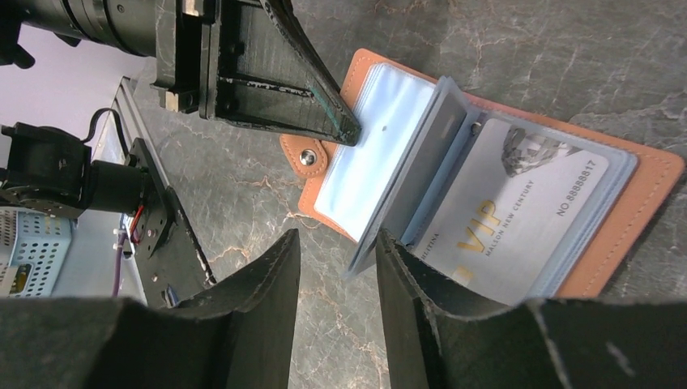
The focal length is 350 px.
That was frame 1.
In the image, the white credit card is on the right.
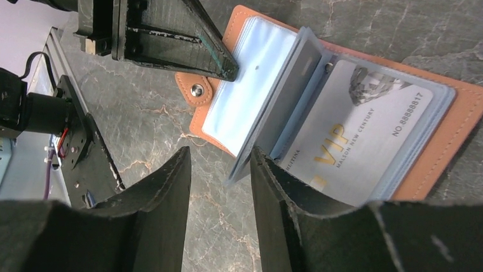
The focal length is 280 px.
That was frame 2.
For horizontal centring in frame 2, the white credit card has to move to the left.
